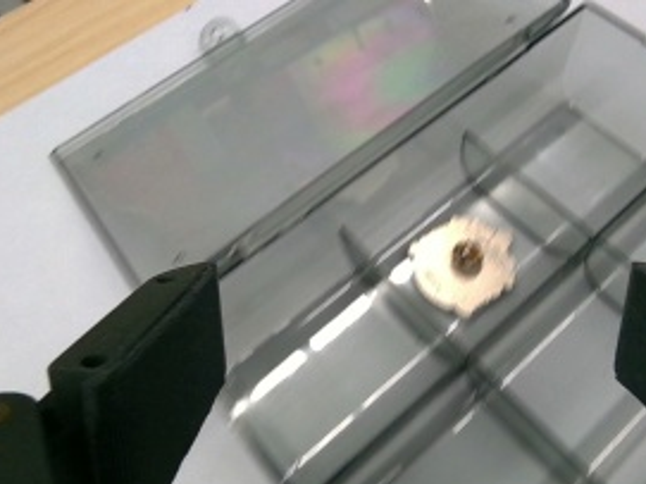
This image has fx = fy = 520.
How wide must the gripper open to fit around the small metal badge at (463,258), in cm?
Approximately 4.1 centimeters
